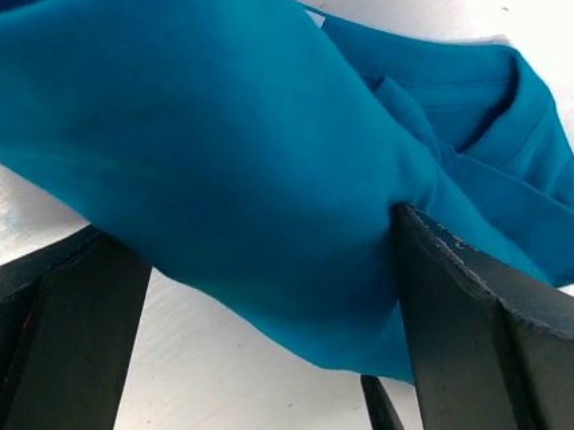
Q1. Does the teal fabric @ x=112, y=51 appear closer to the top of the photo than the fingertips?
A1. yes

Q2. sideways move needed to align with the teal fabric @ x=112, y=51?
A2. 1.1 inches to the left

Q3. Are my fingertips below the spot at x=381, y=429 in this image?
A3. no

